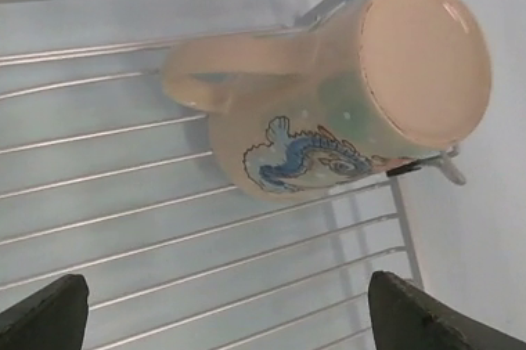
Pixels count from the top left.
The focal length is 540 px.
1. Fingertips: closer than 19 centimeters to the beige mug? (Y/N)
Y.
